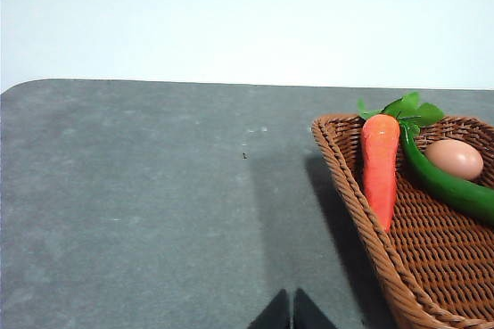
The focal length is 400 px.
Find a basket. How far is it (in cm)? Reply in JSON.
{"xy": [428, 319], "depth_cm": 19.7}
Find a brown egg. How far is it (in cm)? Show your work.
Pixel: (454, 158)
Edges: (429, 144), (482, 170)
Apparent span = √((482 - 429)² + (170 - 144)²) = 59 px
True span ≈ 5.8 cm
Distance from the camera = focal length · true span / apparent span = 400 · 5.8 / 59 = 39.3 cm
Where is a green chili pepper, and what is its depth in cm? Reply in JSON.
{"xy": [472, 197], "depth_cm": 36.0}
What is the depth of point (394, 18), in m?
0.694
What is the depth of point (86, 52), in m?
0.650
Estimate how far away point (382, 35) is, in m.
0.706
